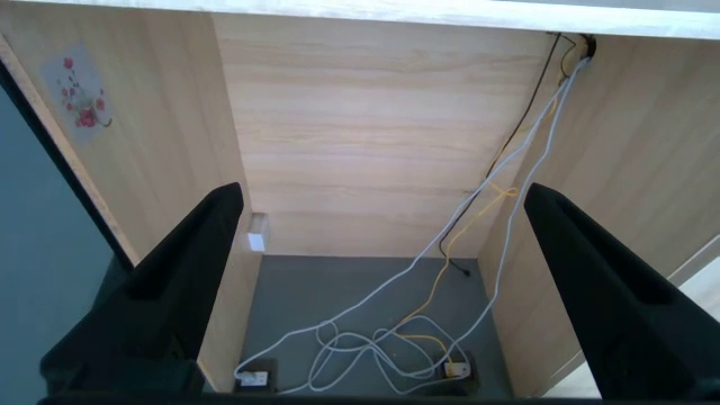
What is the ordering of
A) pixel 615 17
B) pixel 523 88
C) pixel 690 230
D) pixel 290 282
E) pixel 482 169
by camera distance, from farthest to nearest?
pixel 290 282 → pixel 482 169 → pixel 523 88 → pixel 690 230 → pixel 615 17

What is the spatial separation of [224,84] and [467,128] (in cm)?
56.4

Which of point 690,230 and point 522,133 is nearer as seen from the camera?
point 690,230

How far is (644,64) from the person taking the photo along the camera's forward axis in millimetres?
621

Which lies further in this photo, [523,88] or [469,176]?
[469,176]

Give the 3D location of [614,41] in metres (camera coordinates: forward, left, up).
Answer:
(0.691, -0.471, 0.319)

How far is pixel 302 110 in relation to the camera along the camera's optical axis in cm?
85.5

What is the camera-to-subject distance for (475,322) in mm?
1120

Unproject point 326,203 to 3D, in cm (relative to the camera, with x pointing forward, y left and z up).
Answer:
(106.7, 9.8, 2.5)

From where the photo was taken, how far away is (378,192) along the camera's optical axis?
104.6 centimetres

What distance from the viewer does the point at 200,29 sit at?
2.134 ft

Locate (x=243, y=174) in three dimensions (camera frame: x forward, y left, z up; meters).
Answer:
(0.959, 0.302, 0.095)

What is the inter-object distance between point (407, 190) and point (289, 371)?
0.592 metres

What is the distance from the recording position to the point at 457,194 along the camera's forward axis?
1062 millimetres

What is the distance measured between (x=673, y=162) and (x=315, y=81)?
65.3 cm

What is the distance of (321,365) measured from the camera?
103.1 cm

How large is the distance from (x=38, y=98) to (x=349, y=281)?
950mm

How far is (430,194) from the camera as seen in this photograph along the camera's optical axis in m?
1.058

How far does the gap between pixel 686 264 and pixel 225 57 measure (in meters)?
0.872

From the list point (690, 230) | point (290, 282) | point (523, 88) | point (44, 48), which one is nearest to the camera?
point (44, 48)

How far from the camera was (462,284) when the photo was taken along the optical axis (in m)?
1.196

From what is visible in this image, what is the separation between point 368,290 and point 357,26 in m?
0.751

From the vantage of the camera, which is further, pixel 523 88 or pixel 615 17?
pixel 523 88
